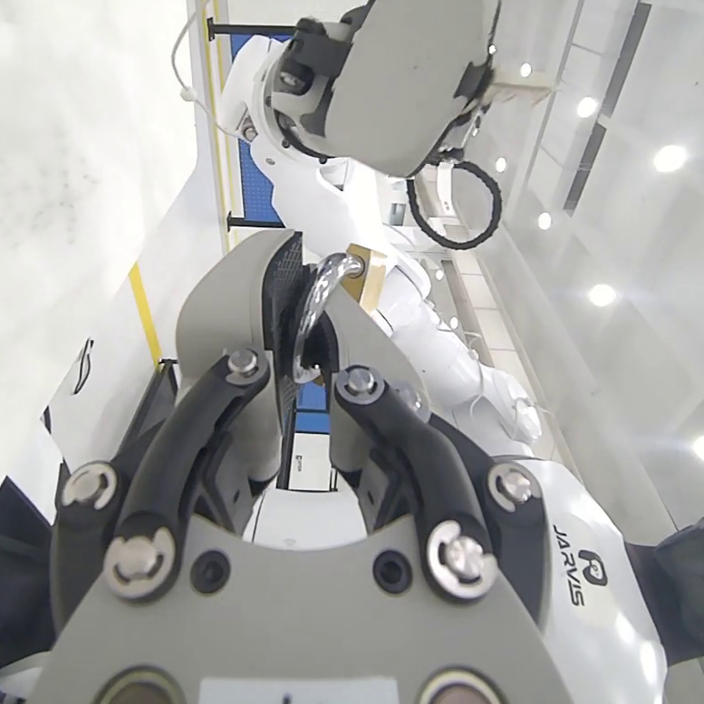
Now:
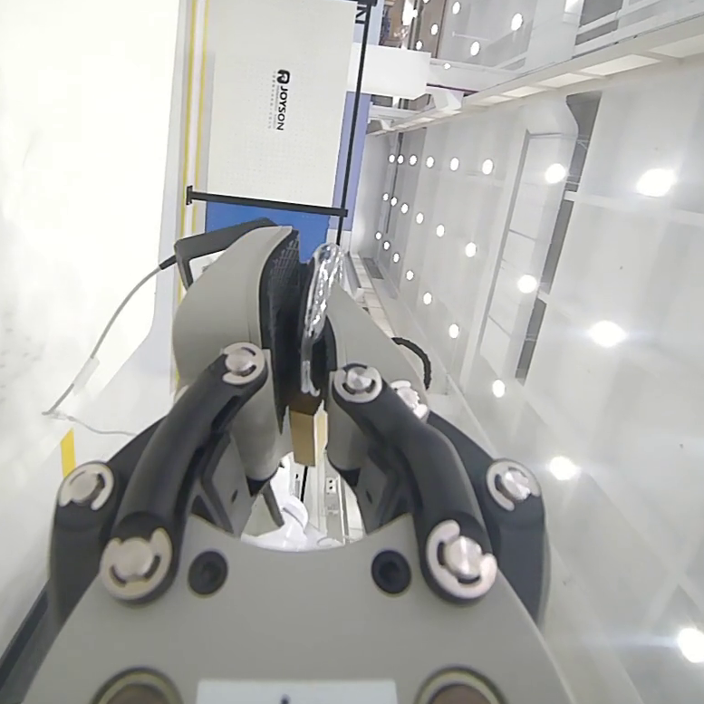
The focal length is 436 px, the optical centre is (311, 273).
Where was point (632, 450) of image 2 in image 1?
[678, 277]
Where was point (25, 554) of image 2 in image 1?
[120, 375]
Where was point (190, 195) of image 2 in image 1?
[211, 28]
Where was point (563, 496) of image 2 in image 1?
[599, 320]
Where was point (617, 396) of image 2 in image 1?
[671, 224]
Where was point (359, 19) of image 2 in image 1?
out of view
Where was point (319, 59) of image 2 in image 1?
out of view
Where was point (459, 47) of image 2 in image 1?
out of view
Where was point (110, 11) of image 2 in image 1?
out of view
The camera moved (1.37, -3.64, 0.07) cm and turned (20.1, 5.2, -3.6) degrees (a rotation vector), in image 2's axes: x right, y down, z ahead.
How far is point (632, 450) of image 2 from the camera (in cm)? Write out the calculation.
Same point in image 1: (678, 277)
Lens distortion: too large to triangulate
Depth ≈ 485.1 cm
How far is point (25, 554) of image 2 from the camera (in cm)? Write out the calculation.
Same point in image 1: (120, 375)
Lens distortion: too large to triangulate
Depth ≈ 168.4 cm
